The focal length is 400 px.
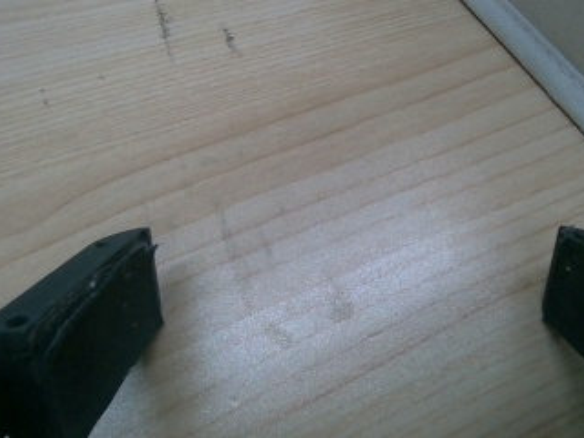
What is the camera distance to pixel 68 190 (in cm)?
11.9

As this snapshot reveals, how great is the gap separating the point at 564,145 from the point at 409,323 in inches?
3.12

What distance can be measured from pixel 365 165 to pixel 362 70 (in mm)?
39

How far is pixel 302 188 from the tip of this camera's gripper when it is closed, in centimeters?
2.0

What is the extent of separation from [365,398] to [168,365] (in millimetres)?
48

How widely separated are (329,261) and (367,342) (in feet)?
0.075

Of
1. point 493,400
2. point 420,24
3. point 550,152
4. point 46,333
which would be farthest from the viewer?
point 420,24

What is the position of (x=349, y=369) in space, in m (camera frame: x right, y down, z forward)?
(0.014, 0.037, 0.096)

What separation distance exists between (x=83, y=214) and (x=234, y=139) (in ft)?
0.160

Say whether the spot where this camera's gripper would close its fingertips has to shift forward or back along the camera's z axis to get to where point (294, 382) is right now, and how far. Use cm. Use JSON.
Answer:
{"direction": "back", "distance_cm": 1.8}

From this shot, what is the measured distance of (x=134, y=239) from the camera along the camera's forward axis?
78mm

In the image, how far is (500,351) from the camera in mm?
97

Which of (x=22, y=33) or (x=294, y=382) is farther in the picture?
(x=22, y=33)

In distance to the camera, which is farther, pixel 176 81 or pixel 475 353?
pixel 176 81

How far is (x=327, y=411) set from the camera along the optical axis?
3.63 inches

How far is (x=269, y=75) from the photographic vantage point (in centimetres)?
13.6

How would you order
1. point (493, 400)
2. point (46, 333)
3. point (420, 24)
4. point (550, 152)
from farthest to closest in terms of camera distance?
point (420, 24) > point (550, 152) > point (493, 400) > point (46, 333)

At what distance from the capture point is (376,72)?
5.36 inches

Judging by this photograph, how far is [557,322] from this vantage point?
88 mm

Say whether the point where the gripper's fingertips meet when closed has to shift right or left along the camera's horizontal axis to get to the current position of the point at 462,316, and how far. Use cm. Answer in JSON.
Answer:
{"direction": "right", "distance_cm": 3.0}

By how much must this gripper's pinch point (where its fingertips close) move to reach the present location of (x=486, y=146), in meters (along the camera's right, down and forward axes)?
(0.047, -0.030, 0.009)

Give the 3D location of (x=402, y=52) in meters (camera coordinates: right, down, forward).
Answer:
(0.040, -0.060, 0.140)

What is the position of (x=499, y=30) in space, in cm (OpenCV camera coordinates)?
(7.5, -6.9, 14.0)

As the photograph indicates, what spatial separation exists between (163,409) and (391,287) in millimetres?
63

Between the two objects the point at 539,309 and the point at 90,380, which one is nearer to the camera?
the point at 90,380

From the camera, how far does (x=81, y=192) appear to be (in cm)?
11.9

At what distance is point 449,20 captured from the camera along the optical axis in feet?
0.481
